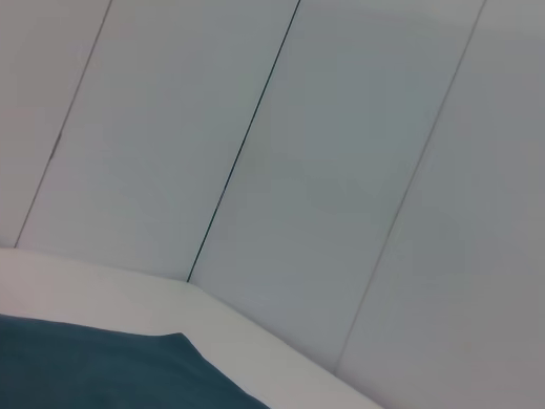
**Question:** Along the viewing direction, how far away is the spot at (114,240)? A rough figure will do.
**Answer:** The estimated depth of the spot at (114,240) from the camera is 116 cm.

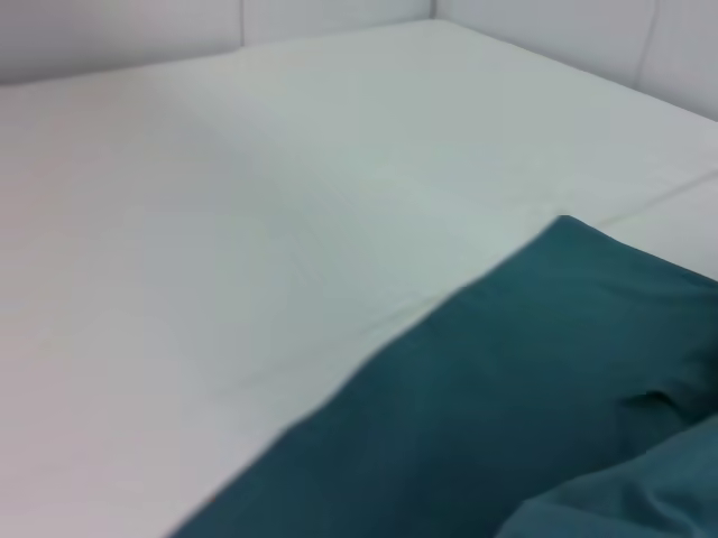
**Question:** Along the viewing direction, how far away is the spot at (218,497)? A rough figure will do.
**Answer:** The estimated depth of the spot at (218,497) from the camera is 35 cm.

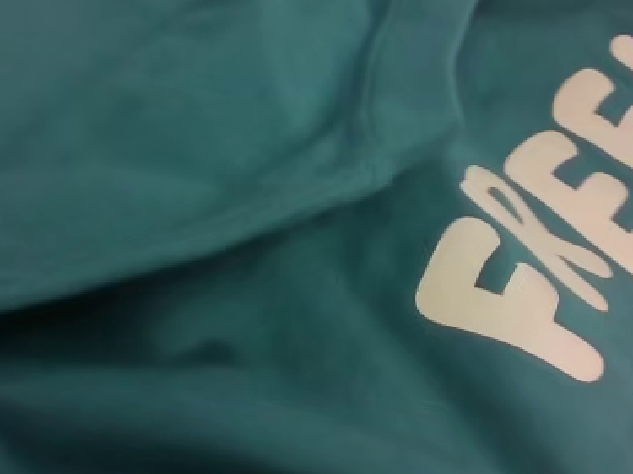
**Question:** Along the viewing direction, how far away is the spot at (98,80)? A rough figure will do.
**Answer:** The estimated depth of the spot at (98,80) from the camera is 27 cm.

